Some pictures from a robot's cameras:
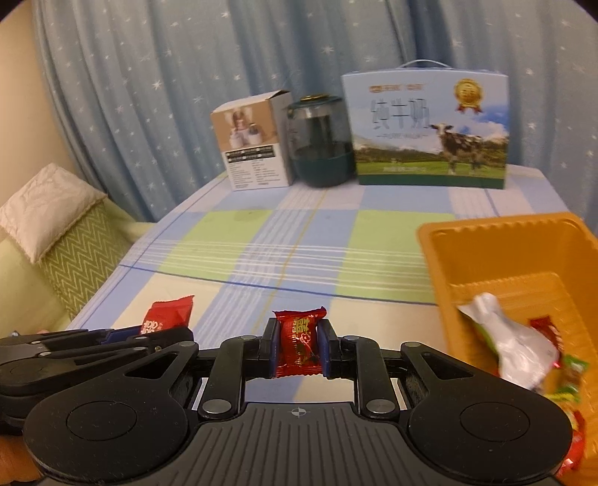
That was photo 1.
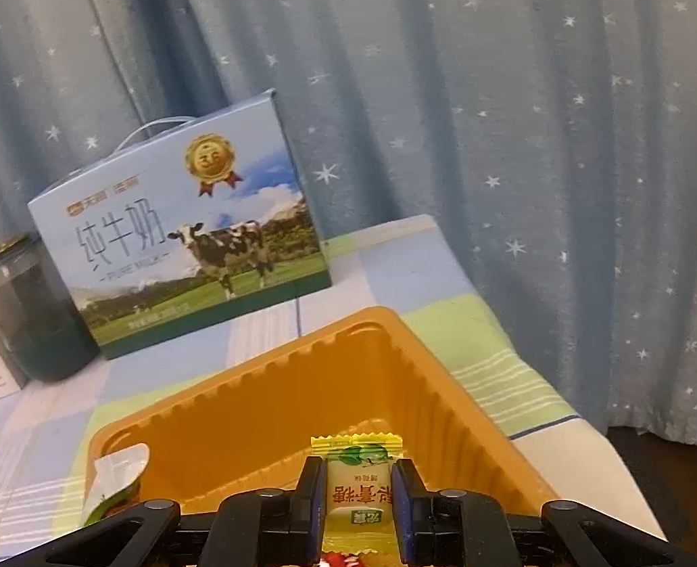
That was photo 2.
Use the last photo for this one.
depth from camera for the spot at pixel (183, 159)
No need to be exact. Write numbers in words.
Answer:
Eighteen inches.
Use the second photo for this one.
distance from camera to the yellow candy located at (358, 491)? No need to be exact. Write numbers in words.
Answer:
Five inches.
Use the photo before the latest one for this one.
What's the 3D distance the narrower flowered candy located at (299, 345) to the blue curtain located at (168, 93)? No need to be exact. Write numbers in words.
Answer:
Thirty-seven inches.
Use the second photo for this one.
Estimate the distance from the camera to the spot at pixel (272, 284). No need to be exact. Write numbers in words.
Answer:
Twenty-one inches.
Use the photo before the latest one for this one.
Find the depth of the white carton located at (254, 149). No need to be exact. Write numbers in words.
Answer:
Twenty-one inches.
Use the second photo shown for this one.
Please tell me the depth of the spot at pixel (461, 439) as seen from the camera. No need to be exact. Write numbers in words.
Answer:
Nine inches.
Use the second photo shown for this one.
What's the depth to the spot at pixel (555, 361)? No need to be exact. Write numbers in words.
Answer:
Thirty-four inches.
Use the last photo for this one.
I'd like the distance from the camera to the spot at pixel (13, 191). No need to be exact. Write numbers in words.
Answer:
Twenty-six inches.
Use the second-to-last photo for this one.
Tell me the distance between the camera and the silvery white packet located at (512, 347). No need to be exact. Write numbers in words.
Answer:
Six inches.
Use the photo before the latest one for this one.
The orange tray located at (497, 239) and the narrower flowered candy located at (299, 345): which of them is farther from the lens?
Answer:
The orange tray.
